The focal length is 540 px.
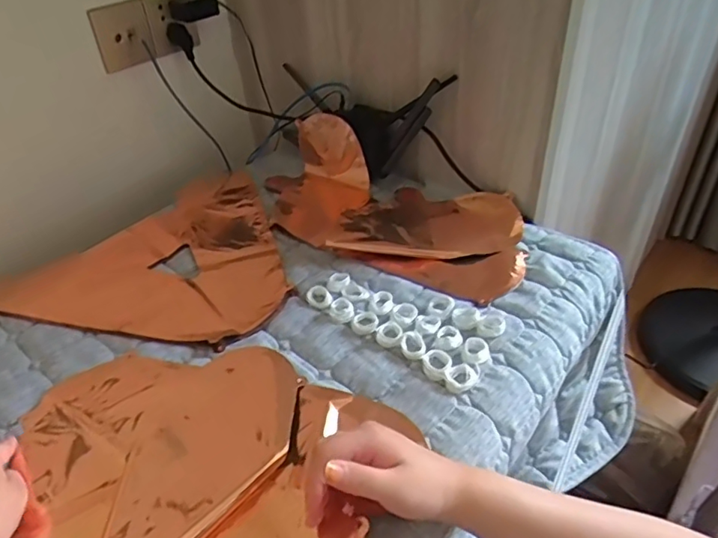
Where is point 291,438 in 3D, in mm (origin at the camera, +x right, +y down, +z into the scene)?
(-62, 156, 495)

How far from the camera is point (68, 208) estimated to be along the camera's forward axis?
910 mm

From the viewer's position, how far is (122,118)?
34.14 inches

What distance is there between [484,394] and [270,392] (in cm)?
21.5

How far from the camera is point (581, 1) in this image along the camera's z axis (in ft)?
1.872

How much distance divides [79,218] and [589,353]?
834 mm

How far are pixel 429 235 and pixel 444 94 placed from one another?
18.8 centimetres

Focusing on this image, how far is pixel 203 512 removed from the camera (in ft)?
1.444

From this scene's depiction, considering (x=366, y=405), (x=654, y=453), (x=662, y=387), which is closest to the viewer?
(x=366, y=405)

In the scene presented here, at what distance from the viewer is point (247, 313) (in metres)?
0.634

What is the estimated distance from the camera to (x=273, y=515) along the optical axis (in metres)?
0.447

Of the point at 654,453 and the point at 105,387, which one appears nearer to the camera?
the point at 105,387

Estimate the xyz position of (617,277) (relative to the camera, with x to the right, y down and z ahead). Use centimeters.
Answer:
(33.2, 1.1, 69.3)

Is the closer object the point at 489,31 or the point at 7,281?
the point at 489,31

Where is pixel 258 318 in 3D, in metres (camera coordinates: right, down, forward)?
(-0.117, 0.057, 0.624)

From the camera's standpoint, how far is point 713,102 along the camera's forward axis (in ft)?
4.445

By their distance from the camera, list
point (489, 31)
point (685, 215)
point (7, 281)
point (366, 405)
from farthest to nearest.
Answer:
point (685, 215) > point (7, 281) > point (489, 31) > point (366, 405)

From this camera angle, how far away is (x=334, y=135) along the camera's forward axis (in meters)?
0.812

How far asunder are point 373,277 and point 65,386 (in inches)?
14.31

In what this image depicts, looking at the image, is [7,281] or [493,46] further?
[7,281]

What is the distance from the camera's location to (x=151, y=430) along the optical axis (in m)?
0.520

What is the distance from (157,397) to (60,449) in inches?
3.74

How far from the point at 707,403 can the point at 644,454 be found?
39.2cm
